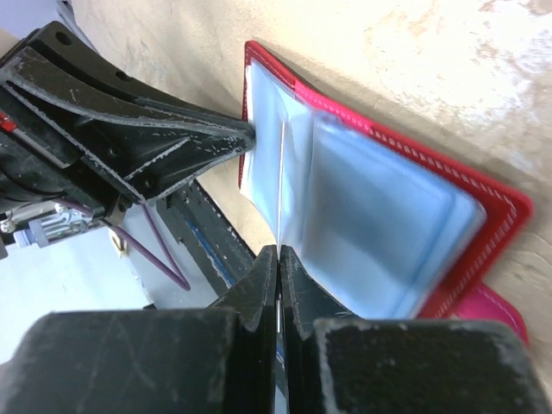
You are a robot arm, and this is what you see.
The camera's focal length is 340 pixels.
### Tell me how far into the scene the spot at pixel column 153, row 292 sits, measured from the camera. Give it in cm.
71.3 centimeters

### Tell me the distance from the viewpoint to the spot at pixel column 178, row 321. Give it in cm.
3.3 centimeters

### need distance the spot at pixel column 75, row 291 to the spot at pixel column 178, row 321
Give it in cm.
284.7 centimeters

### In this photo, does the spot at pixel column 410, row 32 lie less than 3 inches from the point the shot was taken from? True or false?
False

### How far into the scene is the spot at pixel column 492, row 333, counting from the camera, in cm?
3.2 centimeters

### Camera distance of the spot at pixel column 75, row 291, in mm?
2405 millimeters

